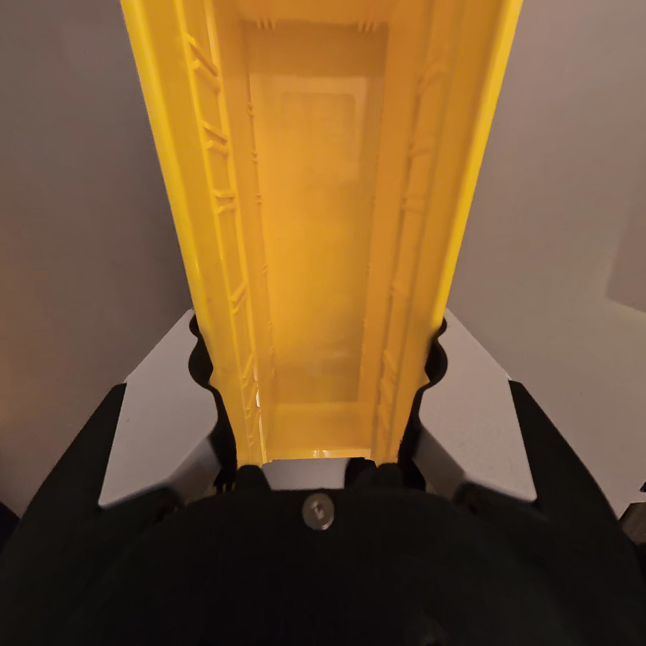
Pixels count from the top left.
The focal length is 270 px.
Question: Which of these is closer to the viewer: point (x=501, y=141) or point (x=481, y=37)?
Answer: The closer one is point (x=481, y=37).

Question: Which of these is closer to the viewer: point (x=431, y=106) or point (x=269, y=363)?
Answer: The closer one is point (x=431, y=106).

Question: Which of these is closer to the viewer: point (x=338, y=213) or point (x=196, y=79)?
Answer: The closer one is point (x=196, y=79).

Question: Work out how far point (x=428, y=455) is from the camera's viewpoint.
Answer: It's about 3 in away.

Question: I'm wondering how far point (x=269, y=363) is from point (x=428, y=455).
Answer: approx 6 in

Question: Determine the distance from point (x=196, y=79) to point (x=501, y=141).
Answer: That's roughly 7 in.

